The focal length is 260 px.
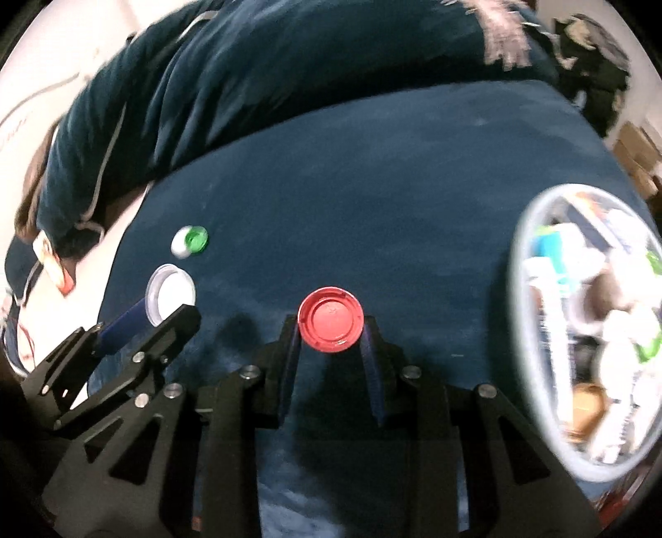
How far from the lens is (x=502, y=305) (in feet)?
0.576

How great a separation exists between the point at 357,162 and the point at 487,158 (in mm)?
176

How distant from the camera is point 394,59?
0.344 metres

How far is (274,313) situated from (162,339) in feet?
0.386

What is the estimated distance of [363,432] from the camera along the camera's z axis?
0.514 feet

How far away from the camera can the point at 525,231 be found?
5.20 inches

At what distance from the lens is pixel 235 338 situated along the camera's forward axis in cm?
21.9

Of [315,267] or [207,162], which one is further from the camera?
[207,162]

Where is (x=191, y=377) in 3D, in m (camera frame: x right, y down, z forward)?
(-0.132, 0.110, 0.205)

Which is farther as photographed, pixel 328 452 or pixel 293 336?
pixel 328 452

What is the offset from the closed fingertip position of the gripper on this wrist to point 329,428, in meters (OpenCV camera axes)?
(0.001, 0.087, 0.033)

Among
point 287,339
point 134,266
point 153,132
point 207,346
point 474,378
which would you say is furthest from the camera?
point 153,132

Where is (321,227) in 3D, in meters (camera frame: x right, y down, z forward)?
(-0.005, -0.038, 0.259)

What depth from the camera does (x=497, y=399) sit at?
0.060m

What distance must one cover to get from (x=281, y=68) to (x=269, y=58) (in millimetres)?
30

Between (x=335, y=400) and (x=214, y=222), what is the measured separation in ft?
0.823

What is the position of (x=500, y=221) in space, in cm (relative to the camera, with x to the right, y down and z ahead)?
(17.9, -4.4, 21.4)

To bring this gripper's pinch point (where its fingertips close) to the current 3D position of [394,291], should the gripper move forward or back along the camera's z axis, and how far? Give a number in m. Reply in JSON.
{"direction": "forward", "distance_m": 0.078}

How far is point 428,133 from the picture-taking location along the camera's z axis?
0.305 meters

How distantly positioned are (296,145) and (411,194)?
19.0cm

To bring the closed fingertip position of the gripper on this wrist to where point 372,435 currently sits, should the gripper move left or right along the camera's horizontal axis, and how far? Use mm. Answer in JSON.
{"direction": "right", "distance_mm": 32}

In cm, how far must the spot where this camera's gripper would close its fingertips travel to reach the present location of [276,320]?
10.3

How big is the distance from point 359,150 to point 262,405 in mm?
316

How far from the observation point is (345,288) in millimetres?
220

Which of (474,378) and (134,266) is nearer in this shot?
(474,378)

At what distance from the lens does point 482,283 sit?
19.0cm

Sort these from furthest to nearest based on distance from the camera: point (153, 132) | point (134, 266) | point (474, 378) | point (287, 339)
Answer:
point (153, 132) > point (134, 266) > point (474, 378) > point (287, 339)
